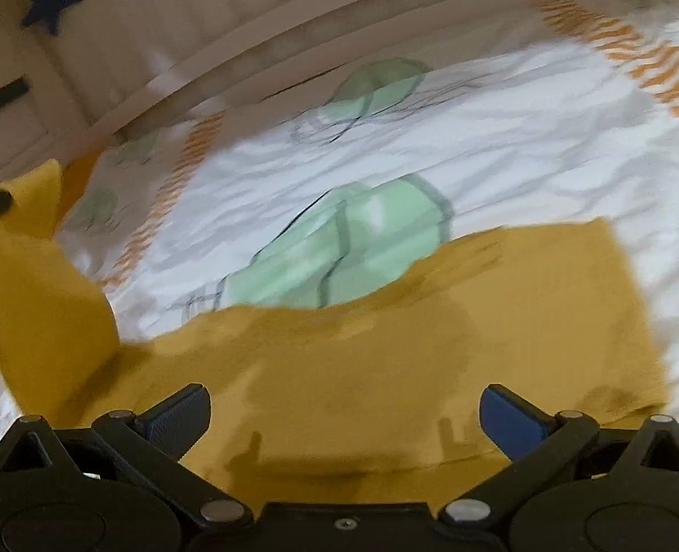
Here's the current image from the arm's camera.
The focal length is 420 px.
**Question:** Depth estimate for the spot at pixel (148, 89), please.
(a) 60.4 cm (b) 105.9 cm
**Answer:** (b)

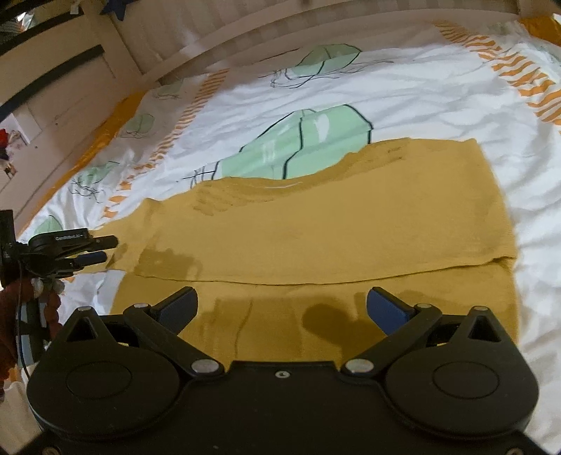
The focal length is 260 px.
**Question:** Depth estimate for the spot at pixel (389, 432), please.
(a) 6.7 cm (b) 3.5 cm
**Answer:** (b)

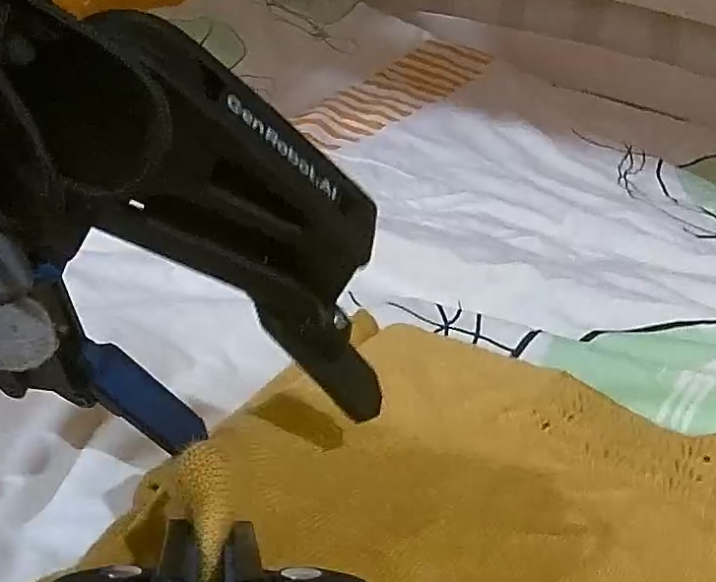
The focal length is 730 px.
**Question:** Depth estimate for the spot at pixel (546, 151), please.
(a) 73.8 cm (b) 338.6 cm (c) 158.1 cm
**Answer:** (a)

